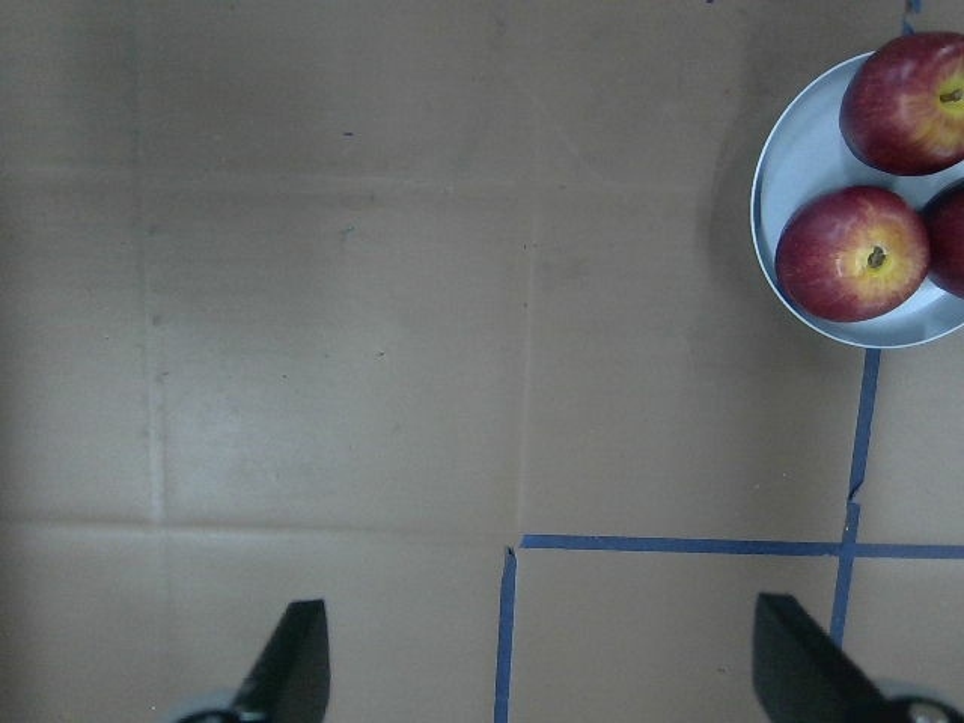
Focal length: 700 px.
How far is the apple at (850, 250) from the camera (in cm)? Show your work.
Real span ≈ 7.6 cm
Edge pixels: (837, 191), (865, 319)
Span in pixels = √((865 − 837)² + (319 − 191)²) = 131 px
Distance from the camera = focal length × real span / span in pixels = 700 × 7.6 / 131 = 40.6 cm
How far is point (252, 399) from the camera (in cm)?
46.9
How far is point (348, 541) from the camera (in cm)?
48.6
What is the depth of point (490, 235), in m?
0.454
